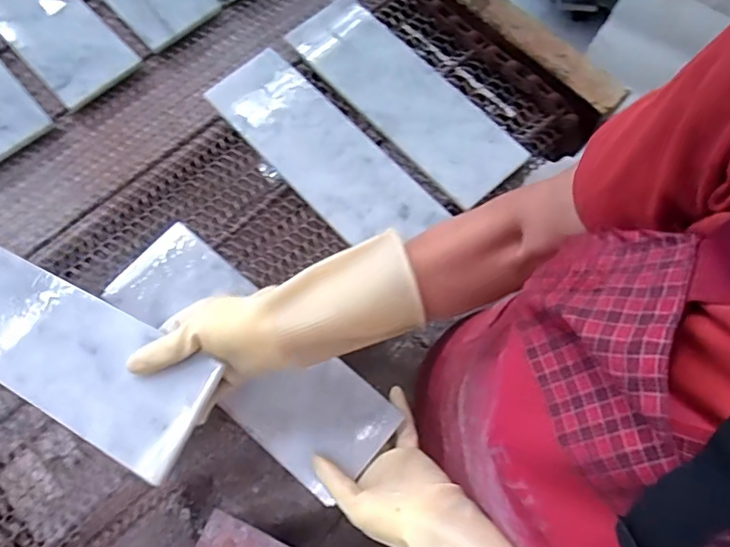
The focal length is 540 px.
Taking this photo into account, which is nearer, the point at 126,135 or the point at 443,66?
the point at 126,135

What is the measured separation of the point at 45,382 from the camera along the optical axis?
0.451 meters

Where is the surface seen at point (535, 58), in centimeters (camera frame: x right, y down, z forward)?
(21.7, -27.5, 71.6)

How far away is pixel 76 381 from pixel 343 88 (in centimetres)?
44.1

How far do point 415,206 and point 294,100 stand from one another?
0.197m

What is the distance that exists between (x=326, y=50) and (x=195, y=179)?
228 mm

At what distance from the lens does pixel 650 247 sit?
10.56 inches

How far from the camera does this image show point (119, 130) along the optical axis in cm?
63.6

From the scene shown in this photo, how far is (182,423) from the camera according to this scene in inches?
16.53

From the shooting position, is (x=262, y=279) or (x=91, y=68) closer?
(x=262, y=279)

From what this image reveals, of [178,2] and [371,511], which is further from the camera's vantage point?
[178,2]

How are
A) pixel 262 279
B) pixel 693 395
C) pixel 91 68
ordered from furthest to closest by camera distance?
1. pixel 91 68
2. pixel 262 279
3. pixel 693 395

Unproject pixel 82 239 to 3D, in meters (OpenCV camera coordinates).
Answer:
(-0.314, -0.037, 0.581)

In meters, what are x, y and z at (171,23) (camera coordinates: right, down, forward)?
(-0.250, -0.323, 0.684)

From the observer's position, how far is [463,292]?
1.360 ft

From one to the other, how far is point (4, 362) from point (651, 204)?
0.512 metres

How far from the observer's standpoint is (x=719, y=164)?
0.231 meters

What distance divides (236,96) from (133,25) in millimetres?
192

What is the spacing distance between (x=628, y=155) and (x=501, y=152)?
0.363 metres

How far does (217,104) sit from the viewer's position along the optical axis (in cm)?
64.5

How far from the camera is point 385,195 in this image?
1.987ft

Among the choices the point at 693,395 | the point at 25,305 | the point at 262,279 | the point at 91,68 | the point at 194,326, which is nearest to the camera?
the point at 693,395

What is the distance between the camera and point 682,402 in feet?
0.778
